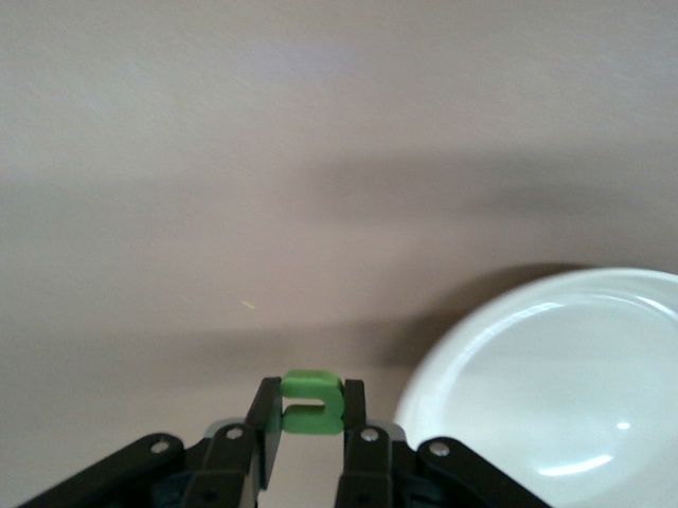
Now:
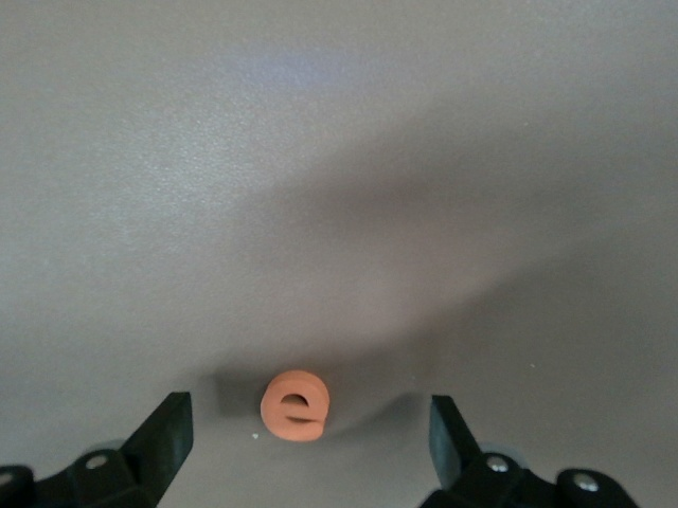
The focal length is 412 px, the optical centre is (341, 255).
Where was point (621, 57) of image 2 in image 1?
[183, 367]
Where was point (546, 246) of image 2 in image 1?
[124, 442]
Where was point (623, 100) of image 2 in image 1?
[181, 387]
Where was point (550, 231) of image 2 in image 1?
[128, 436]
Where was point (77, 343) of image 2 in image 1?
out of view
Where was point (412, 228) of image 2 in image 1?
[45, 408]
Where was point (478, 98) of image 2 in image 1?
[98, 357]
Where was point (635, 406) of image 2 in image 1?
out of view
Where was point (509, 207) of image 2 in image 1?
[106, 417]
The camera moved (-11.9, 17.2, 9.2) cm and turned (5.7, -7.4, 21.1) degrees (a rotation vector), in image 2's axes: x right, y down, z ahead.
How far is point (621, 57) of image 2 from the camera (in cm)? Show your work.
In image 1: (183, 367)
Lens distortion: small
With the camera's turn undone = (183, 367) rotated by (-5.7, 7.4, -21.1) degrees = (293, 448)
Disparity in y = 448 - 57 = 391 px
Pixels from centre = 448 - 255 = 193 px
Depth = (focal length · move down - pixels from centre · move ahead) / disparity = (412 · 17.2 - 193 · 9.2) / 391 = (7086.4 - 1775.6) / 391 = 5310.8 / 391 = 13.6 cm
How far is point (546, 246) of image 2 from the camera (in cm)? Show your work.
In image 1: (124, 442)
Lens distortion: small
With the camera's turn undone = (124, 442) rotated by (-5.7, 7.4, -21.1) degrees = (265, 541)
Disparity in y = 541 - 246 = 295 px
Pixels from centre = 541 - 255 = 286 px
Depth = (focal length · move down - pixels from centre · move ahead) / disparity = (412 · 17.2 - 286 · 9.2) / 295 = (7086.4 - 2631.2) / 295 = 4455.2 / 295 = 15.1 cm
